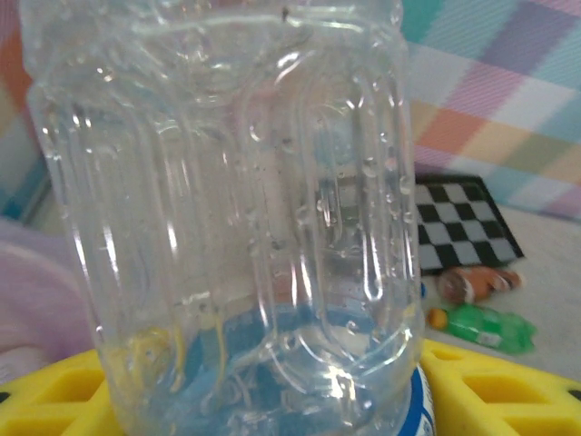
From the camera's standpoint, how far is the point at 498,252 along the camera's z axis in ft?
2.012

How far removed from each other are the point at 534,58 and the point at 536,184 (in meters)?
0.306

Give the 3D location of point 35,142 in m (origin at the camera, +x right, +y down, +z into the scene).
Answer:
(-0.391, -0.121, 0.553)

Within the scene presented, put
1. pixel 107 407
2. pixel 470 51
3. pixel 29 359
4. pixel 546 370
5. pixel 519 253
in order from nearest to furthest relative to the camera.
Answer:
pixel 107 407 < pixel 29 359 < pixel 470 51 < pixel 546 370 < pixel 519 253

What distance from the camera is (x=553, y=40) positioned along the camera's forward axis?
1.569 ft

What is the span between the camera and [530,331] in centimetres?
53.2

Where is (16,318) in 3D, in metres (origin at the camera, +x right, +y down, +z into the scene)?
(-0.219, 0.081, 0.288)

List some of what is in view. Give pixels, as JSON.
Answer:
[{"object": "clear ribbed bottle", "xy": [236, 201]}]

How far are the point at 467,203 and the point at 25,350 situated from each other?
683 millimetres

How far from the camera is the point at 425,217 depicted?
0.617 meters

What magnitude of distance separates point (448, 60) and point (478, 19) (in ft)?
0.203

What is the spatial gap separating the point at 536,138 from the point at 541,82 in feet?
0.399

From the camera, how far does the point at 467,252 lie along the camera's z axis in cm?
59.9

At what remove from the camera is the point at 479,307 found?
21.01 inches

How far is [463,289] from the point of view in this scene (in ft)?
1.769

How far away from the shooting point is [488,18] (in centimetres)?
46.2

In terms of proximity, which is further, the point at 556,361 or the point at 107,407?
the point at 556,361

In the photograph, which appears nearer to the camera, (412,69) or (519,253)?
(412,69)
